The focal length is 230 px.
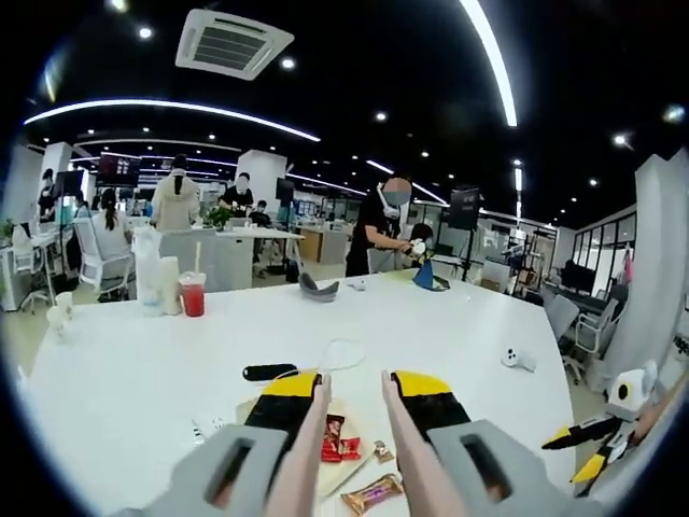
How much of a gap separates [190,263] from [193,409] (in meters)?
1.160

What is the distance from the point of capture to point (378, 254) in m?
1.582

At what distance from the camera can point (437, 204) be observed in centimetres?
556.1

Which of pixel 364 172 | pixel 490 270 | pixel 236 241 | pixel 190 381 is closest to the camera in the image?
pixel 190 381

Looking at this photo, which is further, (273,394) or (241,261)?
(241,261)

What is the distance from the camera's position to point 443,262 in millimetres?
1922

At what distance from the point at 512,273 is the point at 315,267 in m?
4.478

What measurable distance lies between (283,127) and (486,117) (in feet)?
10.496

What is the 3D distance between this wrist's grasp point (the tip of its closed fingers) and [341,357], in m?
0.453

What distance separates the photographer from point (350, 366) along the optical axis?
0.505m

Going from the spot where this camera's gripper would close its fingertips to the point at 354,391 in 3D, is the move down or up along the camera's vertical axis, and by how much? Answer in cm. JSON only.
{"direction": "down", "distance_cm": 20.7}

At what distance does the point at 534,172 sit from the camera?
10.388 ft

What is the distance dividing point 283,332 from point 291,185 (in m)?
3.448

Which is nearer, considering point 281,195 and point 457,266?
point 457,266

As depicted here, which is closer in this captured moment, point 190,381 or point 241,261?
point 190,381

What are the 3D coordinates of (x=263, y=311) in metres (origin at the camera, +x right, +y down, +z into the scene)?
(-0.294, 0.150, 0.709)

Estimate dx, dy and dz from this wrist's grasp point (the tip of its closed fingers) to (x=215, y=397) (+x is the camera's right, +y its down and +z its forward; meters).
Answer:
(-0.246, 0.190, 0.187)

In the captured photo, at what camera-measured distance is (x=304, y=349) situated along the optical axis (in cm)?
54.6

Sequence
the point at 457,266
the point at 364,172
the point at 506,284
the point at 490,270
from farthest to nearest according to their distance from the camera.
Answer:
1. the point at 364,172
2. the point at 490,270
3. the point at 506,284
4. the point at 457,266

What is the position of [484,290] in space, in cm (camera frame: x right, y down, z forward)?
(102.2, 17.8, 151.9)

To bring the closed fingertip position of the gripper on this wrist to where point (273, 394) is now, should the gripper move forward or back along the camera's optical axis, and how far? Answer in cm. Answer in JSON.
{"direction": "back", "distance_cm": 4.3}

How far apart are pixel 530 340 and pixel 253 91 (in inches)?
158.81

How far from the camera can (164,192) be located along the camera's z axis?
1428 millimetres

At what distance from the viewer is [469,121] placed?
2.524m

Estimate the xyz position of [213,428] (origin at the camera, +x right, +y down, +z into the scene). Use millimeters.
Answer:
(-221, 258, 245)

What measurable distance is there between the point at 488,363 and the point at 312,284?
2.346 feet

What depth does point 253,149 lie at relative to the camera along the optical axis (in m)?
4.765
